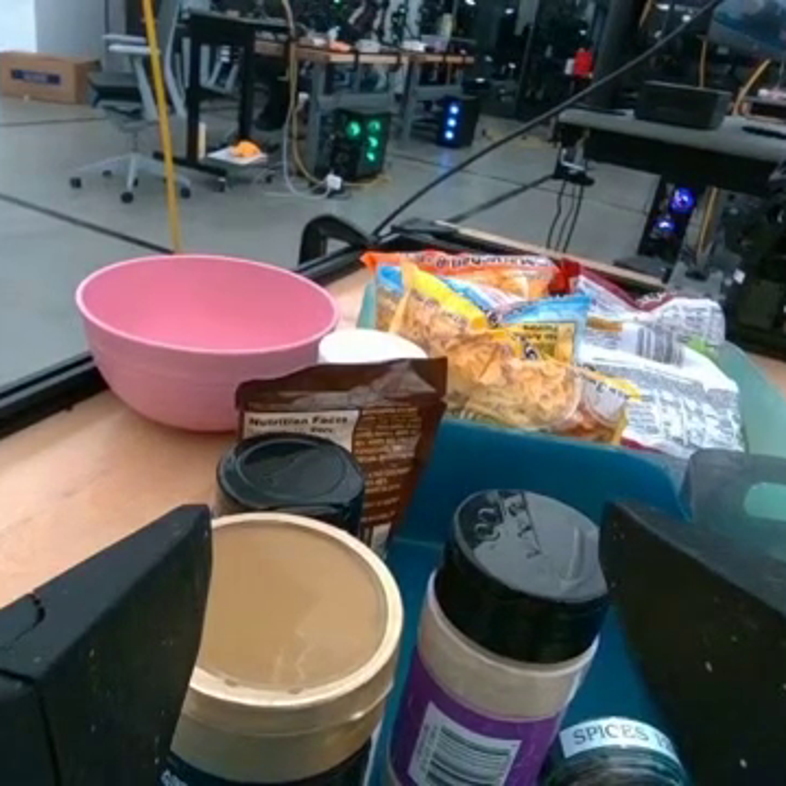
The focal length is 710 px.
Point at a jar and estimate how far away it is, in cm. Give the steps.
Location: (516, 592)
Edges: (422, 626), (584, 671)
Apparent size = √((584 − 422)² + (671 − 626)²) = 168 px
True size ≈ 4.2 cm
Depth = focal length × true size ÷ apparent size = 710 × 4.2 ÷ 168 = 17.8 cm
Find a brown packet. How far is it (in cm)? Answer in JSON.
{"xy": [370, 405], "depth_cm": 24.9}
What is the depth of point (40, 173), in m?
4.414
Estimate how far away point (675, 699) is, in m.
0.087
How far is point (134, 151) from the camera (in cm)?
441.4
